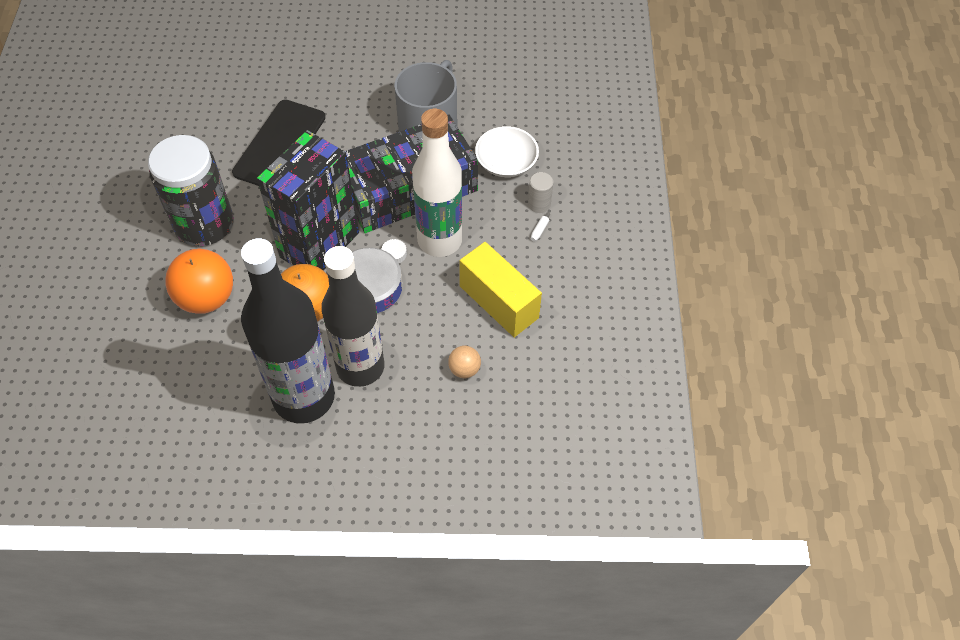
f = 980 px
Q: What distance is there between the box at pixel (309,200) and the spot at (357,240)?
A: It's about 15.8 cm.
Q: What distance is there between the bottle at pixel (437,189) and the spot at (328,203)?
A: It's about 13.7 cm.
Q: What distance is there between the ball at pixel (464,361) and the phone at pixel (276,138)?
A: It's about 46.2 cm.
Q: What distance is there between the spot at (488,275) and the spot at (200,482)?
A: It's about 41.8 cm.
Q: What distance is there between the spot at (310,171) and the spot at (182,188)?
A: It's about 16.8 cm.
